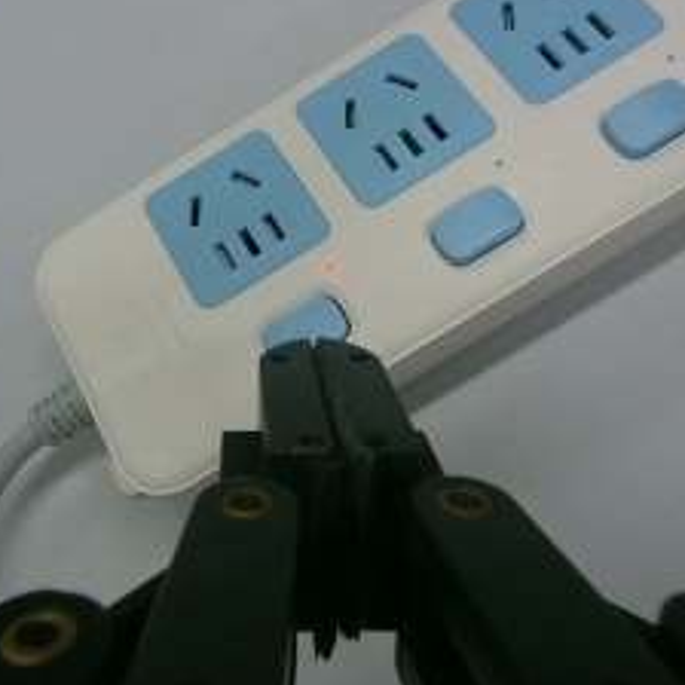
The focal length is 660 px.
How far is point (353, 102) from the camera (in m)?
0.154
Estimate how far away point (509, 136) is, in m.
0.142
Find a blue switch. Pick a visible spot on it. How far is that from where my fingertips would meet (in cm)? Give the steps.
Where the fingertips would meet: at (320, 387), depth ≈ 11.2 cm
Blue switch: at (649, 120), depth ≈ 13.4 cm
Ahead = object depth − fingertip depth = 13.4 − 11.2 = 2.2 cm
Right of the fingertips ≈ 7.0 cm
Down from the fingertips ≈ -5.3 cm
Total distance = √(ahead² + right² + down²) = √(2.2² + 7.0² + (-5.3)²) = 9.1 cm
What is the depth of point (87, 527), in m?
0.171
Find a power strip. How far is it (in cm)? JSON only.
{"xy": [558, 108], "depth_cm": 14.1}
